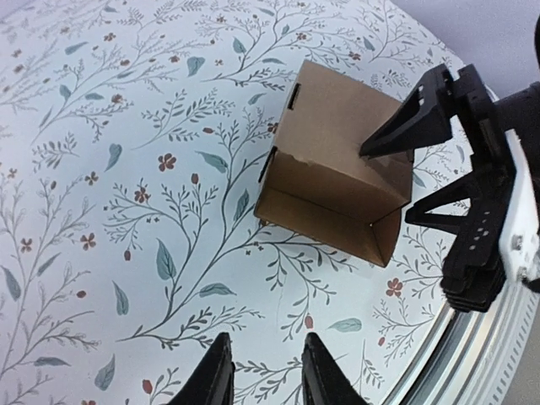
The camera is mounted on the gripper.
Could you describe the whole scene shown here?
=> A brown cardboard box rests on a pale surface printed with leaves, stems and small reddish flowers. A black gripper reaches in from the right with its fingers at the box, and two more dark fingertips show at the bottom edge. Pale stripes run along the edge of the surface at the lower right.
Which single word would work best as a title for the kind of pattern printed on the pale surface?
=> Floral
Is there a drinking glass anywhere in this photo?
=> No, there is no drinking glass in view.
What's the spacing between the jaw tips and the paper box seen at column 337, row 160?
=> 5.5 inches
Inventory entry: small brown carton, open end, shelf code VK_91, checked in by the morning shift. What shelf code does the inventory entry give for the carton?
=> Shelf code VK_91
